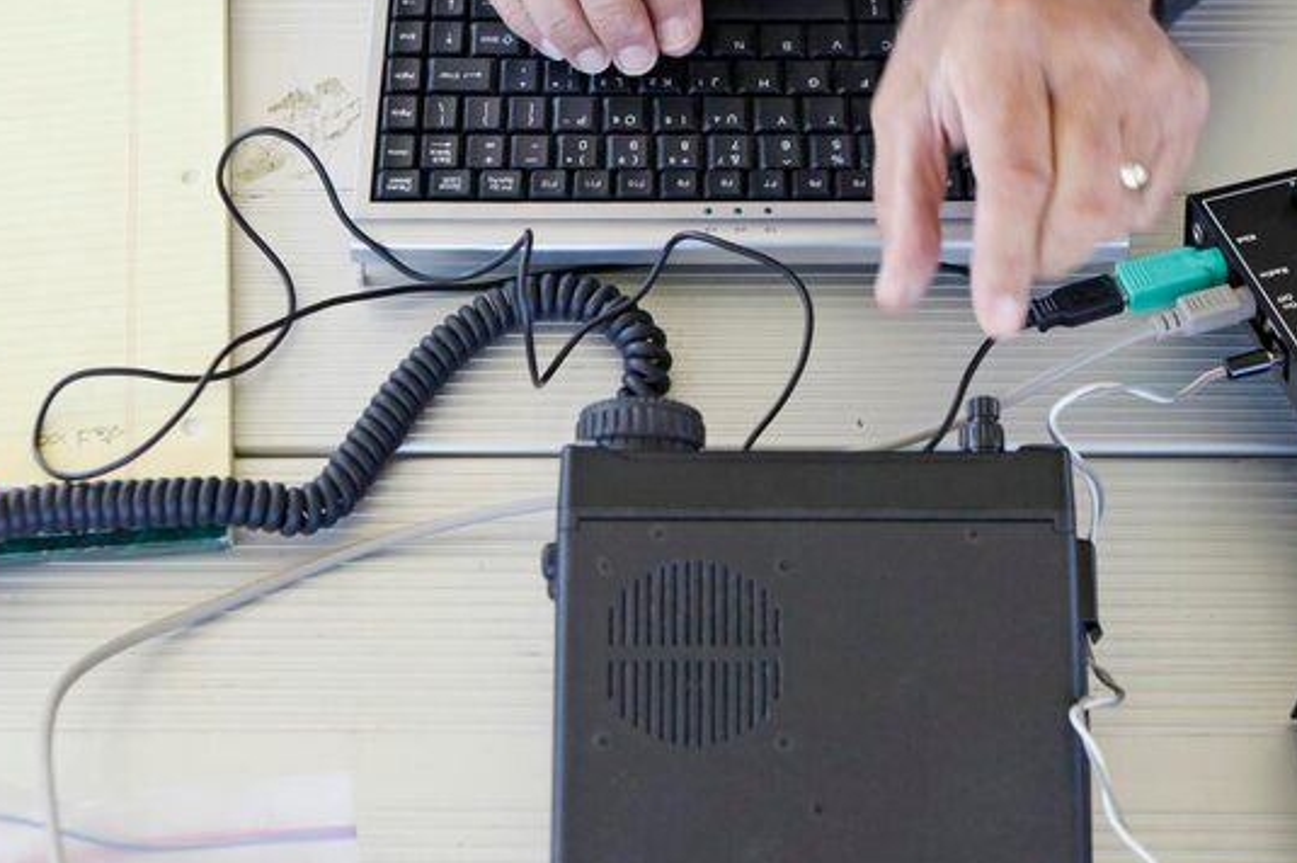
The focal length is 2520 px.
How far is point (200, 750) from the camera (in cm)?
98.9
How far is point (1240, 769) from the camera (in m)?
0.981
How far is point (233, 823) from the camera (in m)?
0.972
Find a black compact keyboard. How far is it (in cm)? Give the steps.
Location: (643, 124)
Endpoints: (376, 119), (963, 163)
Apparent size = sqrt((963 - 376)^2 + (163 - 119)^2) = 589 px
Real size: about 25.3 cm
Distance from the camera = focal length * real size / apparent size = 2520 * 25.3 / 589 = 108.2 cm
